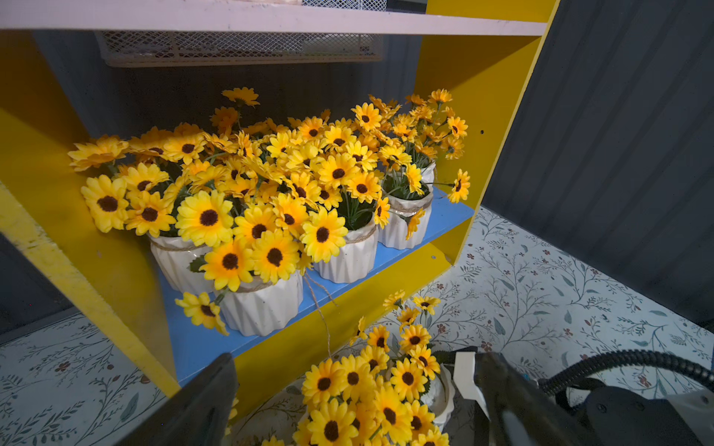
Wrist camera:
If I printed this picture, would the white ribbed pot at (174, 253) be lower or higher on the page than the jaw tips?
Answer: higher
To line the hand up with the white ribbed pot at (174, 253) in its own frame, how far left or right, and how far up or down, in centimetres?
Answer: 18.9cm left, 5.6cm down
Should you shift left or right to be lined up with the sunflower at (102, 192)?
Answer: left
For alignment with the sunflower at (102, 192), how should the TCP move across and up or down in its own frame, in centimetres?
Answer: 18.6cm left, 2.4cm up
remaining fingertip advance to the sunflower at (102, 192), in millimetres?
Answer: 110mm
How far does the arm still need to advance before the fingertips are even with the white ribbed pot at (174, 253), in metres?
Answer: 0.156m
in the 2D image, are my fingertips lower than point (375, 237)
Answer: yes
